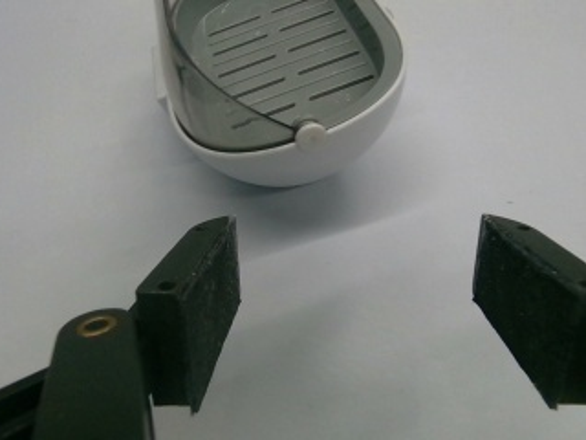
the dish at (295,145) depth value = 0.125 meters.
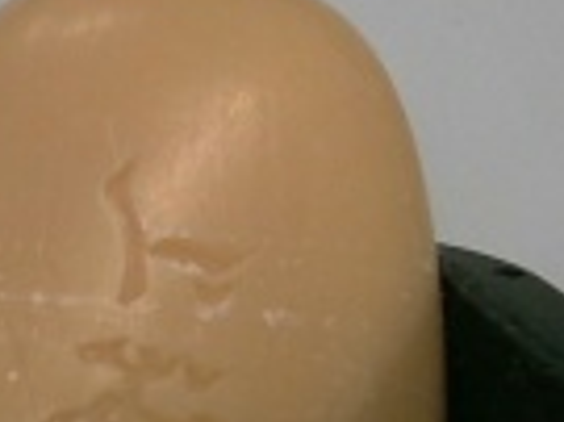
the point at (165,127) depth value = 0.086 meters.
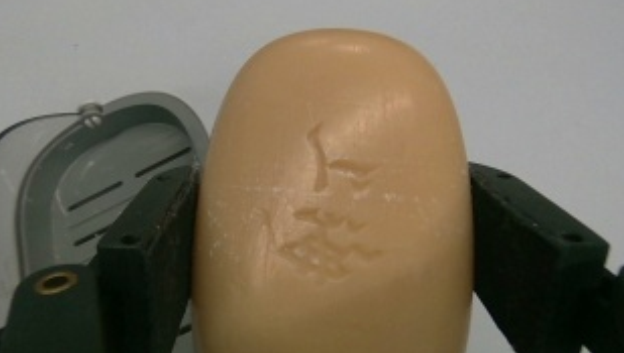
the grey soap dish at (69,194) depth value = 0.176 meters.
